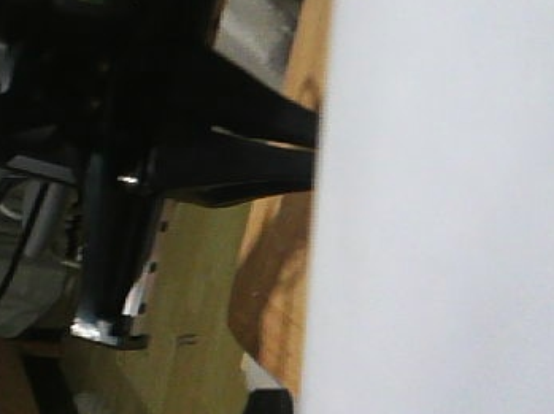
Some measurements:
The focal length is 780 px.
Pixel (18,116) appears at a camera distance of 10.3 inches.
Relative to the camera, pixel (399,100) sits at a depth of 2.8 inches.
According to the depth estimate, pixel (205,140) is 10.1 inches from the camera.
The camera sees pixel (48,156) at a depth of 10.5 inches.
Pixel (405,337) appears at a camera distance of 2.6 inches.
